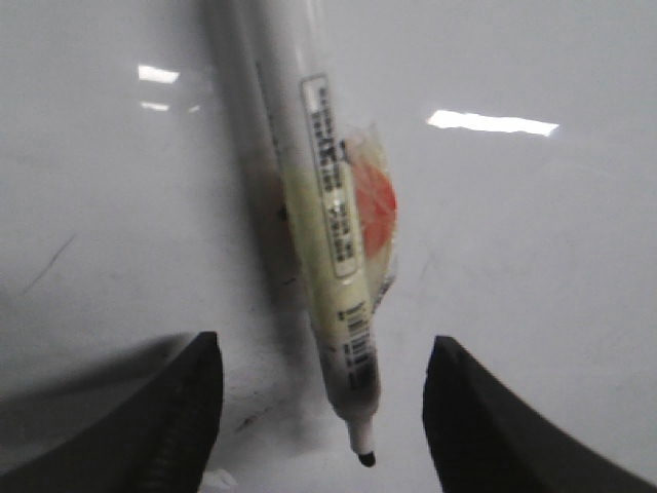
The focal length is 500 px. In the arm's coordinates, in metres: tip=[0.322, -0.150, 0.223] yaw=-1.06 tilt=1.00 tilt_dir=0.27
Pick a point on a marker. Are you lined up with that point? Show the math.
Marker: at (329, 258)
Where the gripper would land, going straight down: (321, 374)
Offset right in the picture ≈ -0.009 m
Offset up in the picture ≈ 0.017 m
Picture right, in the arm's axes = (cos(yaw), sin(yaw)) = (cos(-1.06), sin(-1.06)) = (0.489, -0.872)
Picture up, in the arm's axes = (-sin(yaw), cos(yaw)) = (0.872, 0.489)
Move = offset right × picture right + offset up × picture up = -0.009 × (0.489, -0.872) + 0.017 × (0.872, 0.489) = (0.010, 0.016) m
Target = tip + move = (0.322, -0.150) + (0.010, 0.016) = (0.332, -0.134) m
Length of the move = √(0.010² + 0.016²) = 0.019 m
Lined up (within 0.02 m)? 0.019 < 0.02, so yes
